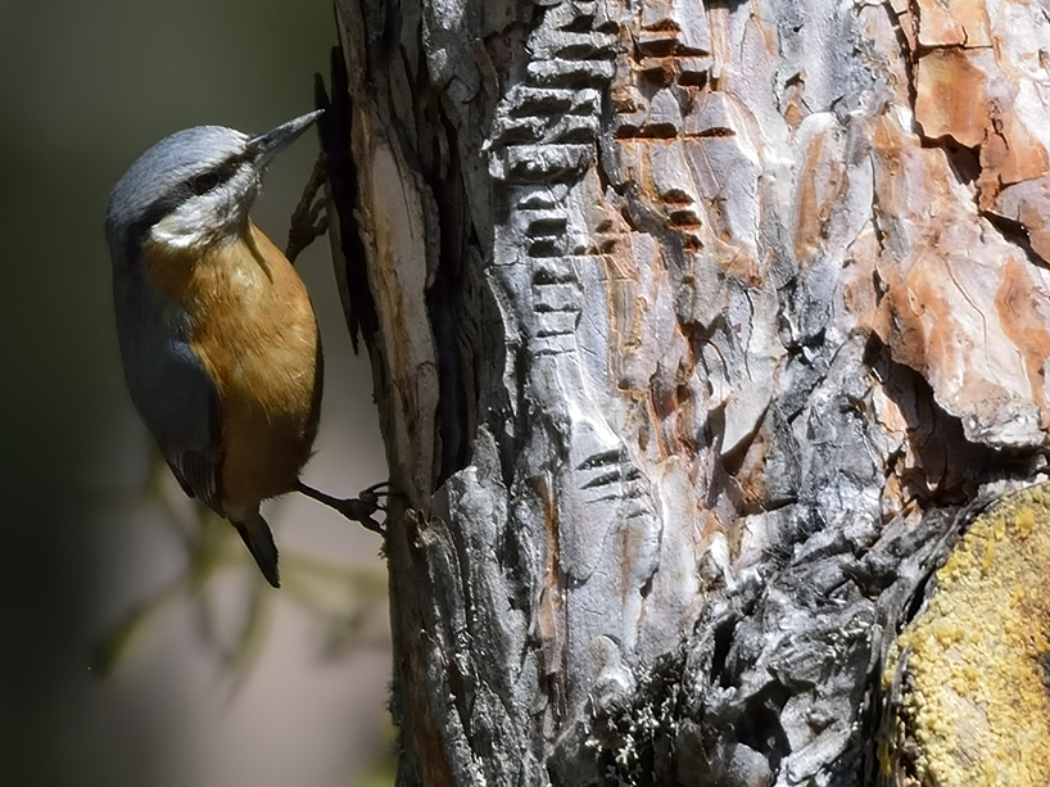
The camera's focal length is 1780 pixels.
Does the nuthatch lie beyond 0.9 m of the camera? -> No.
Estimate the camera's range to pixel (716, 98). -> About 0.298 m.
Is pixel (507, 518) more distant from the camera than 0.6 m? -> No.
